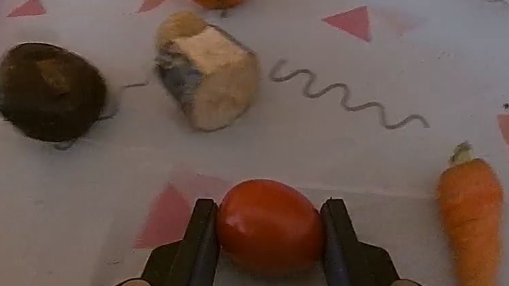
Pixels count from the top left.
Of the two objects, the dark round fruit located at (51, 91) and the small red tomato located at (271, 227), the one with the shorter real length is the small red tomato.
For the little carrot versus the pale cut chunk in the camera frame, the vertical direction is down.
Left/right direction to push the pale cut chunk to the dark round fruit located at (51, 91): left.
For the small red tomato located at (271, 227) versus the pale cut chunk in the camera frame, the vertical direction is down.
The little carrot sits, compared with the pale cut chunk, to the right in the photo.
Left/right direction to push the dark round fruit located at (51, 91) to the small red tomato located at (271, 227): right.
